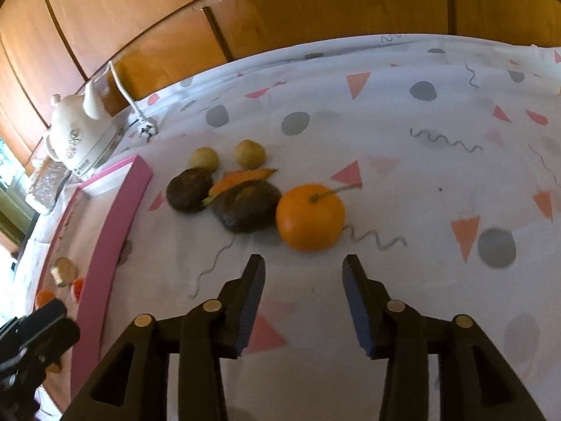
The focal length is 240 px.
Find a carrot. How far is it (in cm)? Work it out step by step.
Position in the image: (231, 179)
Edge pixels: (211, 188), (271, 168)
Apparent span = √((271 - 211)² + (188 - 168)²) = 63 px
True span ≈ 5.2 cm
Distance = focal length × true span / apparent span = 240 × 5.2 / 63 = 19.8 cm
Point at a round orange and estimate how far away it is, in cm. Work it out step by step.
Position in the image: (309, 226)
Edge pixels: (276, 217), (344, 217)
Apparent span = 344 - 276 = 68 px
True span ≈ 3.9 cm
Distance = focal length × true span / apparent span = 240 × 3.9 / 68 = 13.8 cm
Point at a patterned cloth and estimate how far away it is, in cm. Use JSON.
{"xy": [481, 151], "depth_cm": 15.6}
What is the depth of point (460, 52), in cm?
24.7
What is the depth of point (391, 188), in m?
0.160
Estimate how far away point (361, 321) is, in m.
0.078
